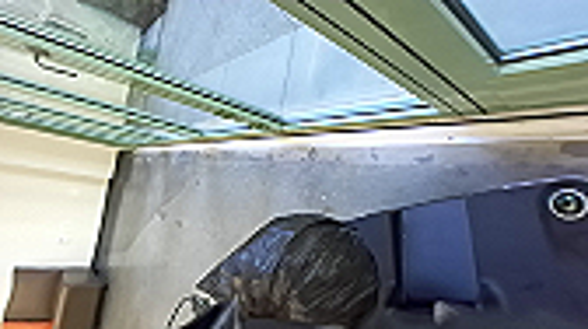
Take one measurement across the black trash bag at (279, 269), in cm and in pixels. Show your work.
True size ≈ 34.1 cm
Opposite edges: (218, 269), (376, 269)
Size in the image = 376 − 218 = 158 px
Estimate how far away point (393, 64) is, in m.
0.71
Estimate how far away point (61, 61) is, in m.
1.10
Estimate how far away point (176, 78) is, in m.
1.25
